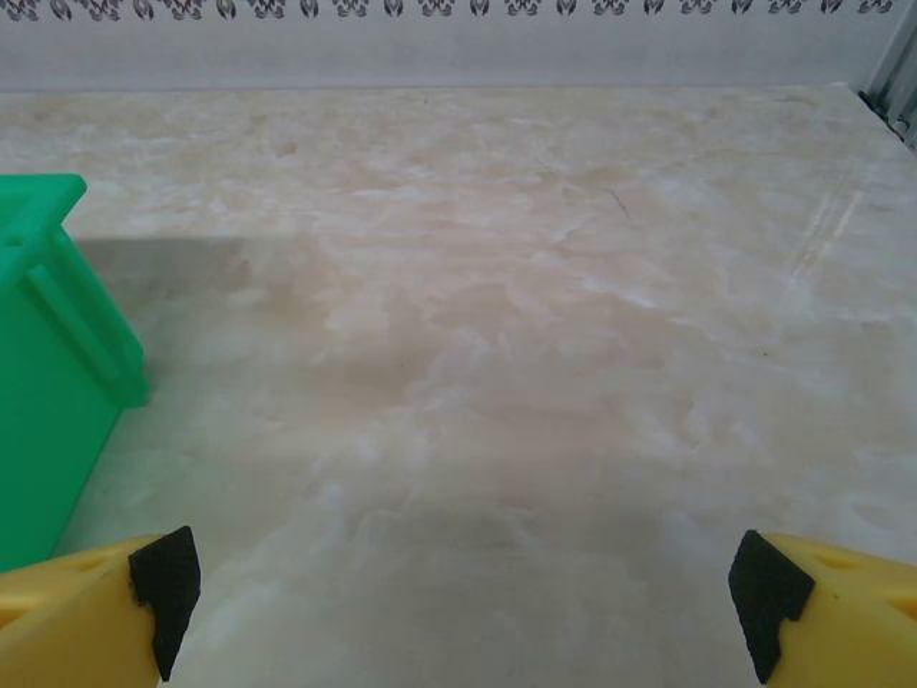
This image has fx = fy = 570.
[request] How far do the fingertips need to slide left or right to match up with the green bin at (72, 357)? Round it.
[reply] left: 5 in
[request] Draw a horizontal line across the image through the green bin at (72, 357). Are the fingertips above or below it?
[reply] below
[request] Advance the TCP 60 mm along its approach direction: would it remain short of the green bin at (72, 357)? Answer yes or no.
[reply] yes
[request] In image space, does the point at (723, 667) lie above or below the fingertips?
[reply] below
